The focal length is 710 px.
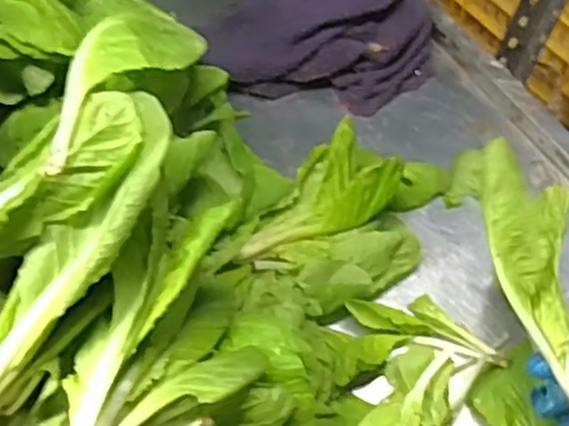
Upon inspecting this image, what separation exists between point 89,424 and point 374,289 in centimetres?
23.9

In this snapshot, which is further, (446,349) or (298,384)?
(446,349)

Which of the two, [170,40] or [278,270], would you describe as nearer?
[170,40]

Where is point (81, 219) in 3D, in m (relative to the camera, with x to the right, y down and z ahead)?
(-0.100, 0.004, 0.361)

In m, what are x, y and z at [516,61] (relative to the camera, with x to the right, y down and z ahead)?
(0.215, -0.140, 0.645)

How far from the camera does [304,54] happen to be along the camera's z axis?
2.033 feet

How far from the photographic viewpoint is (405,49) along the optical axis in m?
0.633

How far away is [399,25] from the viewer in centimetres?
64.4

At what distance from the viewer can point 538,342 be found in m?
0.418

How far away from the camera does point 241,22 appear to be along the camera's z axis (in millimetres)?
626

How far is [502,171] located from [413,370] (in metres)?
0.149

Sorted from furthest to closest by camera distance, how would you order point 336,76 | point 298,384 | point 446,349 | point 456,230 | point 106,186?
point 336,76 > point 456,230 > point 446,349 > point 298,384 > point 106,186

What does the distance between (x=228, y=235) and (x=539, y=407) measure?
0.227 m

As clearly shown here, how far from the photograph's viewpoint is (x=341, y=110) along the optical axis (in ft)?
2.077

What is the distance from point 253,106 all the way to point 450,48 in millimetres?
194

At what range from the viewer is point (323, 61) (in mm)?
621

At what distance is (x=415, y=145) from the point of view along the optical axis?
61.0cm

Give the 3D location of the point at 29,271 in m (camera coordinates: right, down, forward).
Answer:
(-0.121, 0.028, 0.346)

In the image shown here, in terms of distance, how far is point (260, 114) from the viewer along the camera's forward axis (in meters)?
0.629

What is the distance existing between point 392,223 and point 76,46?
274mm

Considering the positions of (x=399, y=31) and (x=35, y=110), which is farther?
(x=399, y=31)

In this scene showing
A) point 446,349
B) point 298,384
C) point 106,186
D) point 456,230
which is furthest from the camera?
point 456,230

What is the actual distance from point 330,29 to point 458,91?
13.1cm
